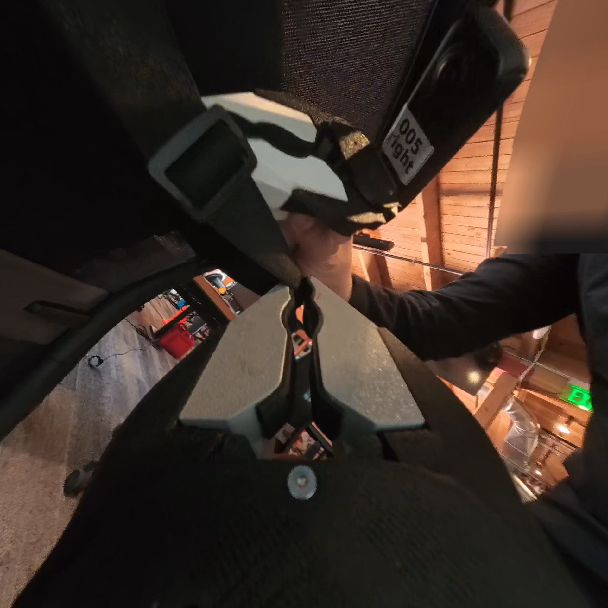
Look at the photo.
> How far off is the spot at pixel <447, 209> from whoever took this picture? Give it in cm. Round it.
approximately 301 centimeters
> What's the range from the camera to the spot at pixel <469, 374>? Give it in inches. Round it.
approximately 134 inches
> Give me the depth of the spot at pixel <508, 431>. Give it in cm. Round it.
approximately 377 centimeters
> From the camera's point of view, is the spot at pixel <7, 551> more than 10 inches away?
yes
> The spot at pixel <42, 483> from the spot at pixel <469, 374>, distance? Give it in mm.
approximately 4010 millimeters
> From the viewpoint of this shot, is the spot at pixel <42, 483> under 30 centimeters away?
no
